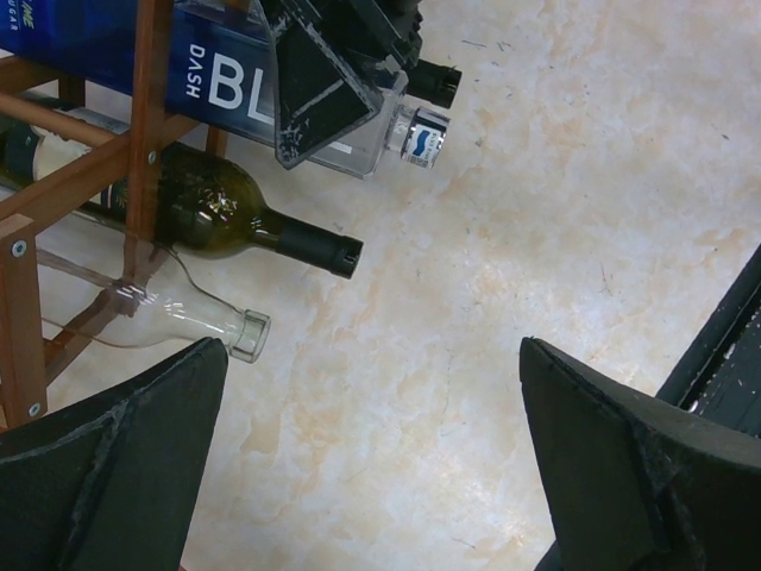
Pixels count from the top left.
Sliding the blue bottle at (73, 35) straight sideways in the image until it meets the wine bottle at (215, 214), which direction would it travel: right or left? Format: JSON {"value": "right"}
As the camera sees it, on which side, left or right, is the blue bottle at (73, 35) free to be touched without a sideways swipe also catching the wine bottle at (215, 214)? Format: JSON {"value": "left"}
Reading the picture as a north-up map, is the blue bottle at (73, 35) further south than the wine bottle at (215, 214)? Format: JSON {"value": "no"}
